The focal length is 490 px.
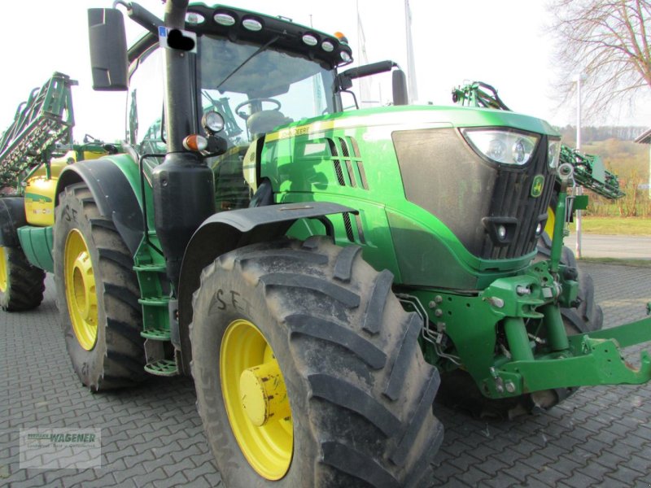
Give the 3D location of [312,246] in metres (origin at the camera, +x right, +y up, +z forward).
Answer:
(-0.05, -0.01, 2.06)

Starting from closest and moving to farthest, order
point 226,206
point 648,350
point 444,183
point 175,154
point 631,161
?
point 444,183
point 175,154
point 226,206
point 648,350
point 631,161

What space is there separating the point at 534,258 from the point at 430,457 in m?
1.48

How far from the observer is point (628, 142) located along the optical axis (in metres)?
31.1

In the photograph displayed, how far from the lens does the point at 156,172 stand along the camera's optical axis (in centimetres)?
263

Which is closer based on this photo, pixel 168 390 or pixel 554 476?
pixel 554 476

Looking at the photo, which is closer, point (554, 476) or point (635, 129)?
point (554, 476)

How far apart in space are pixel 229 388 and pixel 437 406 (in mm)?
1568

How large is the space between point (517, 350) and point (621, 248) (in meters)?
11.6

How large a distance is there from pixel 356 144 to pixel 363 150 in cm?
5

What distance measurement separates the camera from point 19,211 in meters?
5.97

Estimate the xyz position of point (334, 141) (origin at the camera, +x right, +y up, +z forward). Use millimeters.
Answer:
(49, 532, 2545)

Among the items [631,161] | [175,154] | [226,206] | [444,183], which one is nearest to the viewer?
[444,183]

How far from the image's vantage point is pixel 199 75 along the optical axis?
9.77ft

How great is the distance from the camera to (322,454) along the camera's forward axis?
1567 mm

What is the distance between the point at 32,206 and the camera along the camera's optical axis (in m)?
5.61

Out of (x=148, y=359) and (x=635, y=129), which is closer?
(x=148, y=359)

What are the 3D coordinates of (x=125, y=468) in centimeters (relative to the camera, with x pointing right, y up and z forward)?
(-106, -119, 259)

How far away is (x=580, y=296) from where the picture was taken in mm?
2904

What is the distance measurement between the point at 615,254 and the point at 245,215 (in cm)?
1089

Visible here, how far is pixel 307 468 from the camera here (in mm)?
1673

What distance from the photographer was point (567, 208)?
105 inches

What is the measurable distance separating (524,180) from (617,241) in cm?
1370
